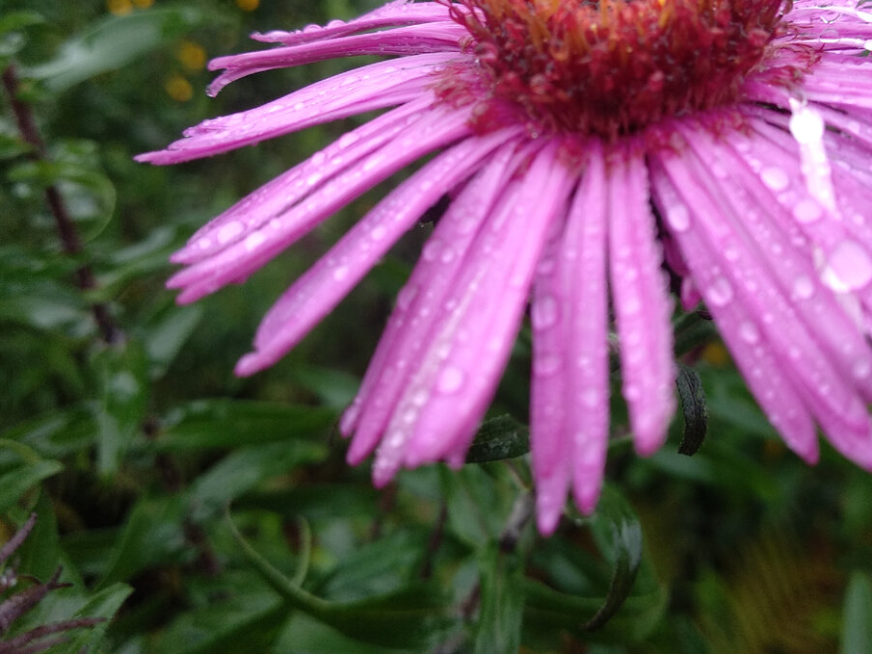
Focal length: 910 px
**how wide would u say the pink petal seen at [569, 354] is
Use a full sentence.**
The width across the pink petal seen at [569, 354] works out to 0.1 inches.

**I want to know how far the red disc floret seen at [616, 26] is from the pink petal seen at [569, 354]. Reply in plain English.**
Straight-line distance, the red disc floret seen at [616, 26] to the pink petal seen at [569, 354]: 0.6 inches.

